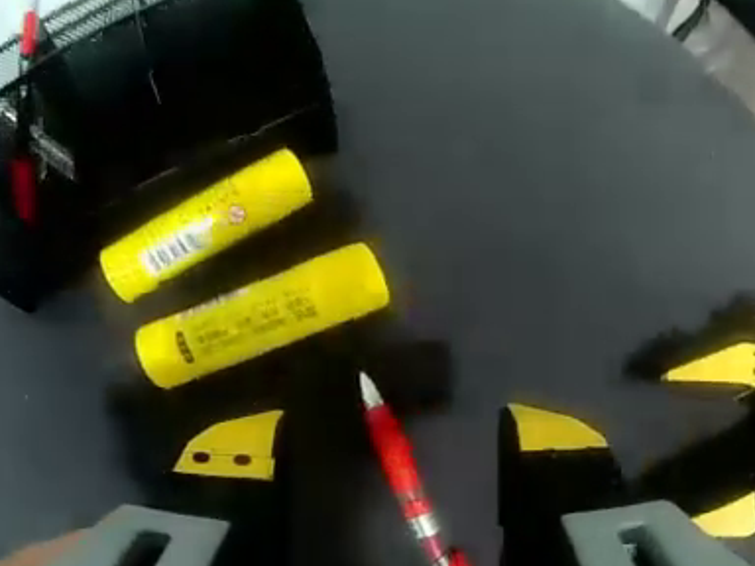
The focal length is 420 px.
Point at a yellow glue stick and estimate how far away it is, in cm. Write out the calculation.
Location: (335, 287)
Opposite edges: (248, 285), (272, 348)
Size in pixels = sqrt((272 - 248)^2 + (348 - 285)^2) = 67 px
True size: about 2.8 cm
Depth = focal length * true size / size in pixels = 420 * 2.8 / 67 = 17.6 cm
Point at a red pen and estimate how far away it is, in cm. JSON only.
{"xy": [449, 565], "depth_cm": 12.6}
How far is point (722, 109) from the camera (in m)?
0.293
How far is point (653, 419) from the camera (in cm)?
16.4
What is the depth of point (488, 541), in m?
0.137
